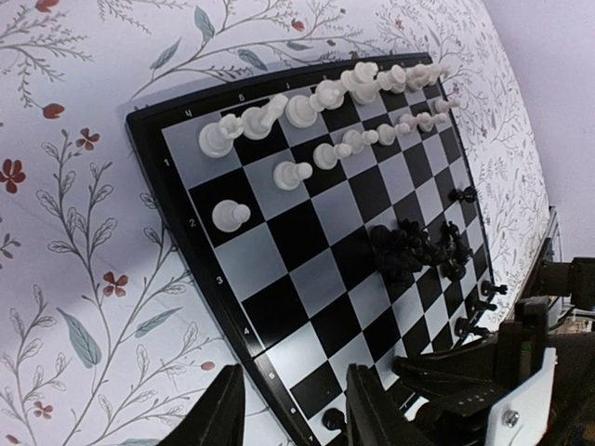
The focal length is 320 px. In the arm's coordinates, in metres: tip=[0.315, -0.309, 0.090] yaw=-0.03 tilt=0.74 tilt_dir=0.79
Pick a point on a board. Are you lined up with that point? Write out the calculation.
Board: pixel (308, 279)
Where the gripper would land, going straight down: (223, 327)
Error right in the picture: about 0.050 m
Error up in the picture: about 0.023 m
Picture right, in the arm's axes = (cos(yaw), sin(yaw)) = (cos(-0.03), sin(-0.03)) = (1.000, -0.030)
Picture up, in the arm's axes = (-sin(yaw), cos(yaw)) = (0.030, 1.000)
Move = error right * picture right + error up * picture up = 0.050 * (1.000, -0.030) + 0.023 * (0.030, 1.000) = (0.051, 0.021) m
Goal = tip + move = (0.315, -0.309) + (0.051, 0.021) = (0.366, -0.288) m
Distance to move = sqrt(0.051^2 + 0.021^2) = 0.055 m
Lined up (within 0.02 m)? 0.055 >= 0.02, so no
